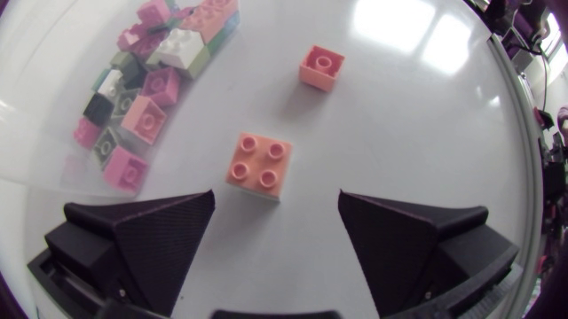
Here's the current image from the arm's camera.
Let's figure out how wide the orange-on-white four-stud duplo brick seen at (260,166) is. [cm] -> about 3.1cm
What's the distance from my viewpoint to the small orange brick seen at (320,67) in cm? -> about 15.6cm
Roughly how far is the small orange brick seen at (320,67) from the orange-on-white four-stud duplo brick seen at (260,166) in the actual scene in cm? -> about 10.0cm
